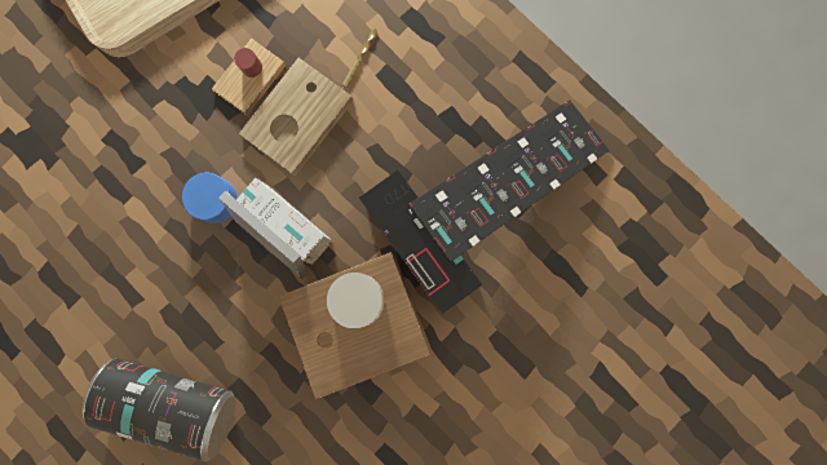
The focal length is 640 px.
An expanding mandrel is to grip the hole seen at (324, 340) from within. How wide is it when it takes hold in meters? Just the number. 0.015
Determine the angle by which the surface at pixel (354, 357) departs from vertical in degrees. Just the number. 90
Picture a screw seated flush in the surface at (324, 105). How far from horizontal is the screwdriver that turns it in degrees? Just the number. 90
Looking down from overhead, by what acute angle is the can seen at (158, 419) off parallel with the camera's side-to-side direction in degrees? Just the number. 15
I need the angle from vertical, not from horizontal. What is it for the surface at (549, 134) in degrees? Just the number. 73
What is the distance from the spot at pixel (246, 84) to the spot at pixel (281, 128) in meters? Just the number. 0.059
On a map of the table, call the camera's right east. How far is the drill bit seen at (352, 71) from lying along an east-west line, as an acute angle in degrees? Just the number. 62
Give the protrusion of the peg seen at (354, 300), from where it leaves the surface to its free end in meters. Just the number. 0.021
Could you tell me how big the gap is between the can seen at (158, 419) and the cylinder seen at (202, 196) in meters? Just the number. 0.149
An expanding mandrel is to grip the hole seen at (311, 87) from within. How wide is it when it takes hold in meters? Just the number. 0.011
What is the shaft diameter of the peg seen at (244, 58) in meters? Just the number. 0.022
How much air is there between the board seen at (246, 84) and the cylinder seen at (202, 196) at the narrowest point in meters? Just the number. 0.071
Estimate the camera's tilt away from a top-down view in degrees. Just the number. 7
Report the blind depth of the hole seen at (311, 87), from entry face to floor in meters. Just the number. 0.009
